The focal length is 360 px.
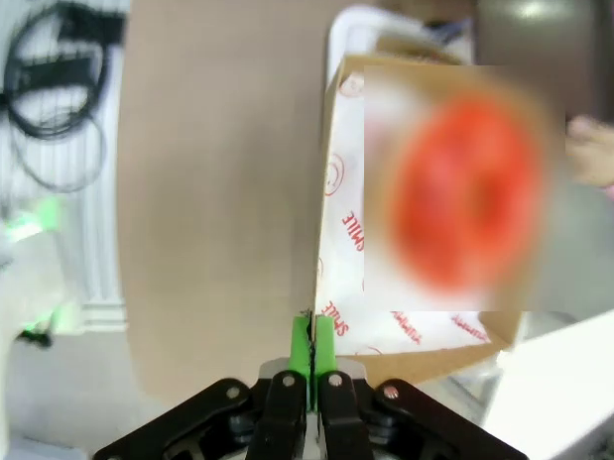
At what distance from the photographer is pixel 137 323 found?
427 millimetres

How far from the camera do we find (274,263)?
0.46m

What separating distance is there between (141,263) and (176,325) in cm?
9.5

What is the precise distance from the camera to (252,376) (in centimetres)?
48.5

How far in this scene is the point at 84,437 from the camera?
4.057 feet

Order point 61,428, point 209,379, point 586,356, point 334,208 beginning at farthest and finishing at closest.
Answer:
point 61,428 → point 586,356 → point 209,379 → point 334,208

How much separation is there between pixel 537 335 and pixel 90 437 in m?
1.78

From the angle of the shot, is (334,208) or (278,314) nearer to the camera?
(334,208)

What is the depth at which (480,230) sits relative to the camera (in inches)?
6.85

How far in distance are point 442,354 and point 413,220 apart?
0.347 feet

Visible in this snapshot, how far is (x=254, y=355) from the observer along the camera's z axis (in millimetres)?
479

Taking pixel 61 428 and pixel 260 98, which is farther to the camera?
pixel 61 428

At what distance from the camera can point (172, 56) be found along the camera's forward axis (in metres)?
0.38

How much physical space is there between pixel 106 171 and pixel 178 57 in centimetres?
23.9

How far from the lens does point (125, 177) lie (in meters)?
0.39

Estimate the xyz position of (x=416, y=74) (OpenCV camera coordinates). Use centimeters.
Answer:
(5.5, -7.9, 16.6)

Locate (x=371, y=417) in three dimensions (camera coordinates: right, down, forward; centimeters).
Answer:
(2.1, 5.9, 10.2)

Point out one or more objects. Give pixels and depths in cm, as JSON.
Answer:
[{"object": "blurred red donut", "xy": [463, 207], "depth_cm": 17.2}, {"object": "box wall", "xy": [329, 193], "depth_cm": 18.6}]
